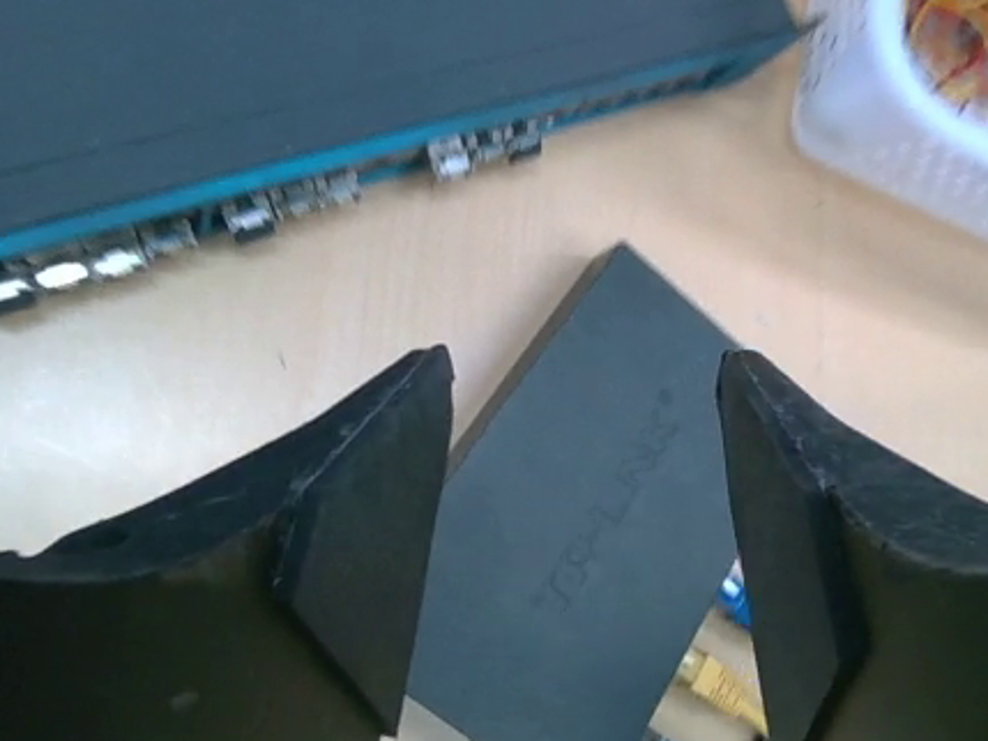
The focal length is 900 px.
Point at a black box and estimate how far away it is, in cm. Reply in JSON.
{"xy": [593, 555], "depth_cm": 28.7}
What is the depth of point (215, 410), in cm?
27.1
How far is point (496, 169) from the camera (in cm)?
33.2
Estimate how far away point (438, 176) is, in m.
0.301
